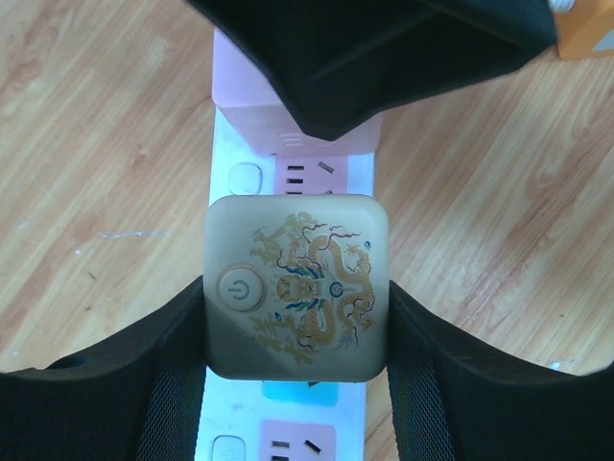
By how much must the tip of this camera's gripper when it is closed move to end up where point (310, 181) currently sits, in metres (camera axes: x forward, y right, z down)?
(0.051, 0.004, -0.044)

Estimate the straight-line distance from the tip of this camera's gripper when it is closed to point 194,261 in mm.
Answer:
99

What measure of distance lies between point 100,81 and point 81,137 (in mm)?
36

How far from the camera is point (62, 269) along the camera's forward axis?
238 mm

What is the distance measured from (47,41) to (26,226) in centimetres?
11.6

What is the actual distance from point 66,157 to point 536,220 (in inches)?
10.43

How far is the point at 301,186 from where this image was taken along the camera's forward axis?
0.201 meters

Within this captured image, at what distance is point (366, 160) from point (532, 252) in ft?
0.313

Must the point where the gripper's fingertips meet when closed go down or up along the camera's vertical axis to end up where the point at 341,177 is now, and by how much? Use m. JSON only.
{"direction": "up", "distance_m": 0.046}

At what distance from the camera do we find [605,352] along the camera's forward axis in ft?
0.647

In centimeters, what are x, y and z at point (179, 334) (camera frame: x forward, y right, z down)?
(9.7, -3.0, 2.5)

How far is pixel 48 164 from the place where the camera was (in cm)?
24.7

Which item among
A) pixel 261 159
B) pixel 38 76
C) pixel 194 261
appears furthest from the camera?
pixel 38 76

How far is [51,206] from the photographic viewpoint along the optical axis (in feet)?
0.797

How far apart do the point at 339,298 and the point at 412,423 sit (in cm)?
3.8

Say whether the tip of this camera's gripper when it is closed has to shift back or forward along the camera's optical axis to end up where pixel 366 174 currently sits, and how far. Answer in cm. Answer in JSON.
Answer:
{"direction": "forward", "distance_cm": 4.9}

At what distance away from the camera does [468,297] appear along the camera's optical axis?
20.8 centimetres

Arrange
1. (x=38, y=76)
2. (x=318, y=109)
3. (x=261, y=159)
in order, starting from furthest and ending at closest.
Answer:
1. (x=38, y=76)
2. (x=261, y=159)
3. (x=318, y=109)

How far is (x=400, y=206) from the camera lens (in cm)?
21.7

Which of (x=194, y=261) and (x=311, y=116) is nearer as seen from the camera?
(x=311, y=116)

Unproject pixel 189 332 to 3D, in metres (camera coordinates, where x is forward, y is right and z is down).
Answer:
(0.105, -0.030, 0.026)

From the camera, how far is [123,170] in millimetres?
240

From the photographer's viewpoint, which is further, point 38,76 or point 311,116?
point 38,76

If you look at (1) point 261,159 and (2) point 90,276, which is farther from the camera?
(2) point 90,276

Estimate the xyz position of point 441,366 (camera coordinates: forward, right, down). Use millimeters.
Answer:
(78, 25, 26)

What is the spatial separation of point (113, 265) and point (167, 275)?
0.109ft

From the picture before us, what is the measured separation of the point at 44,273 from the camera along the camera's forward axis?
239mm
